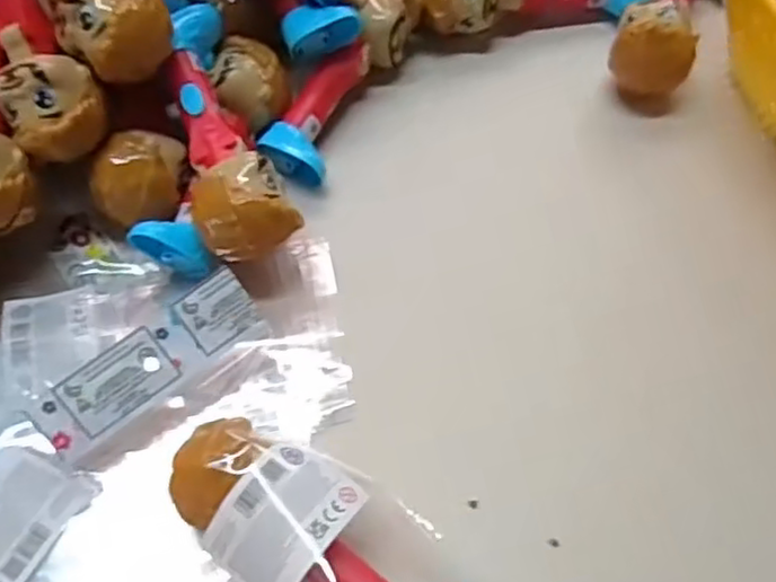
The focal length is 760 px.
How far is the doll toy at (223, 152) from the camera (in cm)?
35.9
